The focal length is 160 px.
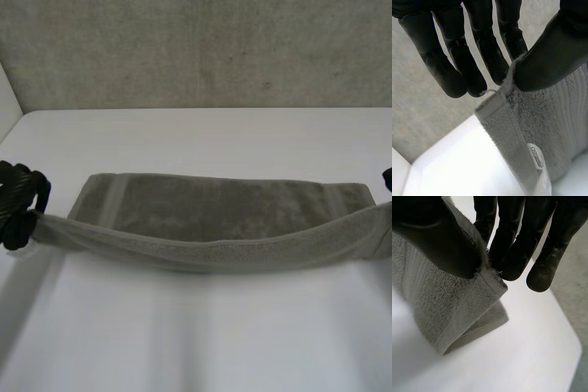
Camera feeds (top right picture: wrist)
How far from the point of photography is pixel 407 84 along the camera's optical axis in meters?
0.652

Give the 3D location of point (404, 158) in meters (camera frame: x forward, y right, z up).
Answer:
(0.670, -0.345, -0.247)

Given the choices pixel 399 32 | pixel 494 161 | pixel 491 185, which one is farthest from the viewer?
pixel 399 32

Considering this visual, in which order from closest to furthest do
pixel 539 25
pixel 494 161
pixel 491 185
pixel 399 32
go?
pixel 491 185, pixel 494 161, pixel 399 32, pixel 539 25

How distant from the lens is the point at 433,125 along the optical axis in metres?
0.695

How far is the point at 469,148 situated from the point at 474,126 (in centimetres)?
12.0

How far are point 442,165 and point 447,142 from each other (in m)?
0.140

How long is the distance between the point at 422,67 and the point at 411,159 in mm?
383

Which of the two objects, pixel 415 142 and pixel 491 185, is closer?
pixel 491 185

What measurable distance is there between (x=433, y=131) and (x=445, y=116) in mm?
79

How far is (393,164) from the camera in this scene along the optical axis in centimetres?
56.9

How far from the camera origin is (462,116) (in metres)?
0.728

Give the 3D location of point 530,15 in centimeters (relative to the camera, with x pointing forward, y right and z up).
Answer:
(78.0, 19.9, 41.0)

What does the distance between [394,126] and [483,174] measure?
0.472m

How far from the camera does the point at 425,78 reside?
0.669 metres

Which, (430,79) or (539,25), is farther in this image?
(539,25)

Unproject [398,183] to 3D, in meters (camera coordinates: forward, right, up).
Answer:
(0.520, -0.288, -0.270)

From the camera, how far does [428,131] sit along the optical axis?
0.692 m

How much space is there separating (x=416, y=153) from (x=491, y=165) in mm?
452

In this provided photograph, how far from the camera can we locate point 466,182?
0.364 metres

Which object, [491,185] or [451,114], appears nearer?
[491,185]

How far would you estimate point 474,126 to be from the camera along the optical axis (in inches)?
23.89

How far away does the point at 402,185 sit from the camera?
0.526m
